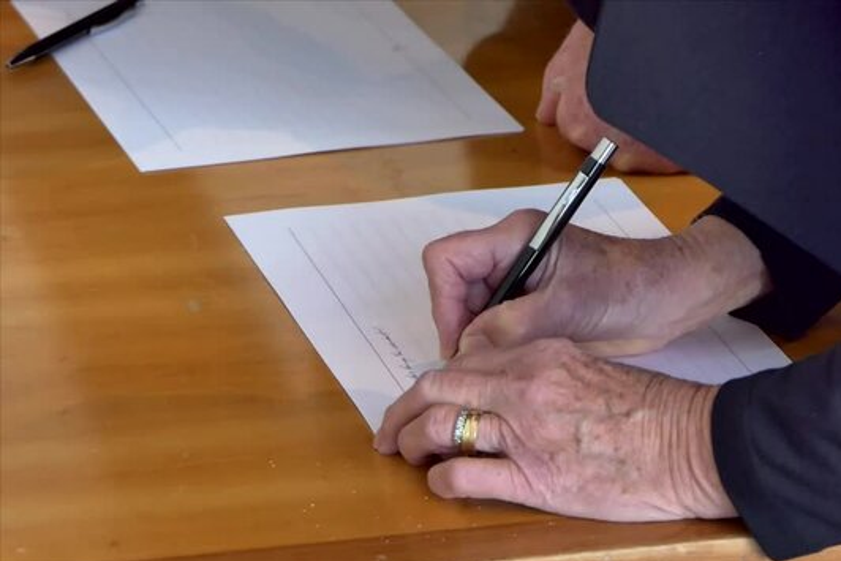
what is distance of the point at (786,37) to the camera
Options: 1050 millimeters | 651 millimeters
1050 millimeters
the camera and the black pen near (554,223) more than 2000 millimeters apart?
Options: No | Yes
No
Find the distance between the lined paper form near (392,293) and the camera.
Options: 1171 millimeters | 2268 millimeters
1171 millimeters
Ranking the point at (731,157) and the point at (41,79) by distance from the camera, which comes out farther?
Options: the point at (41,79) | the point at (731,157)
the point at (41,79)
